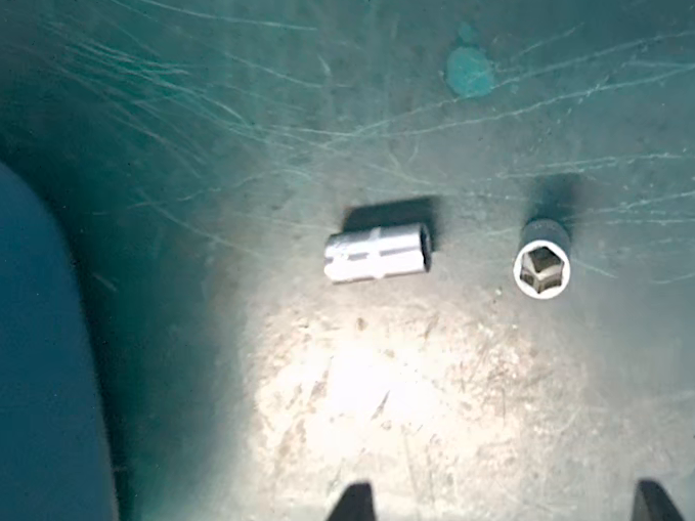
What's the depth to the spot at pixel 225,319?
Somewhere near 0.210 metres.
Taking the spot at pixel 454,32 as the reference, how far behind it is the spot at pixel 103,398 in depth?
Looks like 0.056 metres.
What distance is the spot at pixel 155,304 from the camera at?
That's 0.215 metres.
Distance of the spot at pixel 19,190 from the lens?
The spot at pixel 19,190 sits about 0.202 metres away.
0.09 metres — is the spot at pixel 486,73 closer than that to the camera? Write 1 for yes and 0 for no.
0
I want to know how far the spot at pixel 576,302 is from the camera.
The camera is 0.182 metres from the spot at pixel 576,302.
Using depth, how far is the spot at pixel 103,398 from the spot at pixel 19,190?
I'd say 0.062 metres.
